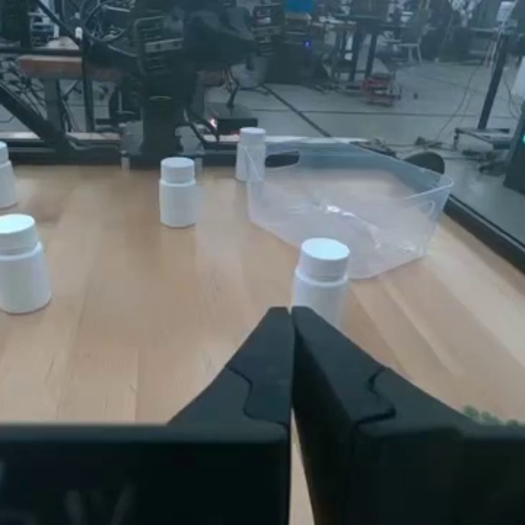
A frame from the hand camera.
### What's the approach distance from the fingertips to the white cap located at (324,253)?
About 0.224 meters

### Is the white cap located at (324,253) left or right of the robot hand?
Right

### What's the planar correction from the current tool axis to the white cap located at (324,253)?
0.049 meters to the right, 0.059 meters down

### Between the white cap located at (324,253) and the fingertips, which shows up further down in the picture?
The fingertips

